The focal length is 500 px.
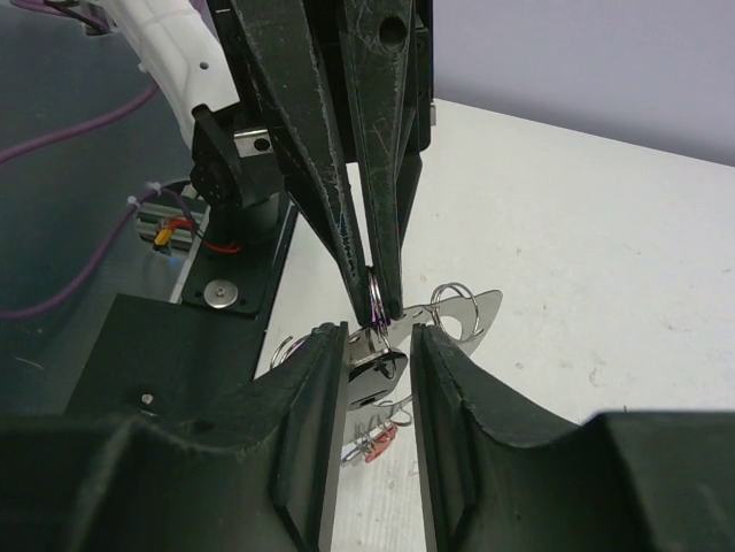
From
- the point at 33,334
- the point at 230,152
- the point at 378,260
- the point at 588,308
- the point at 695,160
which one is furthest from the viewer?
the point at 695,160

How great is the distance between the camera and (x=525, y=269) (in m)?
0.53

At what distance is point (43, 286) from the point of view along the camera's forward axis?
1.452ft

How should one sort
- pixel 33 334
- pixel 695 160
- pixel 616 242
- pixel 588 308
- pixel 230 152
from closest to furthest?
pixel 230 152 → pixel 33 334 → pixel 588 308 → pixel 616 242 → pixel 695 160

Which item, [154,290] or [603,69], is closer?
[154,290]

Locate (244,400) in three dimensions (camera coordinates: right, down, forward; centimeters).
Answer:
(-2.2, 2.2, 8.9)

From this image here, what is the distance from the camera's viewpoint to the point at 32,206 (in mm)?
483

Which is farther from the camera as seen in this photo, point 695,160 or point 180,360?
point 695,160

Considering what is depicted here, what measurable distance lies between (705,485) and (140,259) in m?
0.50

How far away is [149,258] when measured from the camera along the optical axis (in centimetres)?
47.2

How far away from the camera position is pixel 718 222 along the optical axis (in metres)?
0.62

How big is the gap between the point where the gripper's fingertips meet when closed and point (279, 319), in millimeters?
323

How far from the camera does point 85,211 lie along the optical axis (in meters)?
0.49

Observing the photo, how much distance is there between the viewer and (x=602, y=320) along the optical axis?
20.26 inches

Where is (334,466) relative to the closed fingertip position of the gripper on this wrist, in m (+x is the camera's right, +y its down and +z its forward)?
(-0.011, 0.027, -0.030)

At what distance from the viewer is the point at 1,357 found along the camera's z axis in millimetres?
407

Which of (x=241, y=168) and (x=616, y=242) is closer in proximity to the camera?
(x=241, y=168)

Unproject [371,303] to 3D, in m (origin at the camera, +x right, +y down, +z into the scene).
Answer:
(0.001, 0.008, 0.146)

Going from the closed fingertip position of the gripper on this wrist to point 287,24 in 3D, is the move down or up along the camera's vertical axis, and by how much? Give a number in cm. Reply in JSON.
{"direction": "up", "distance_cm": 8.5}

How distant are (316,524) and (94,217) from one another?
479 millimetres

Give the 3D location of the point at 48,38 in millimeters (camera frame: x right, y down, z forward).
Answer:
(-380, -284, 606)

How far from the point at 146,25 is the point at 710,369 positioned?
2.009 ft

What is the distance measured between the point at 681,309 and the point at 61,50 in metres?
0.78

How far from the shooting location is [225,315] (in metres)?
0.45

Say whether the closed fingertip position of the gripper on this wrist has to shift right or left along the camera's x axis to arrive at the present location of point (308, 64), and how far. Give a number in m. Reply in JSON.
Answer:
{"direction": "left", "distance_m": 0.020}

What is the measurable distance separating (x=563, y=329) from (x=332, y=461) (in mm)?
442

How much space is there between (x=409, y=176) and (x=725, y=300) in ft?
1.80
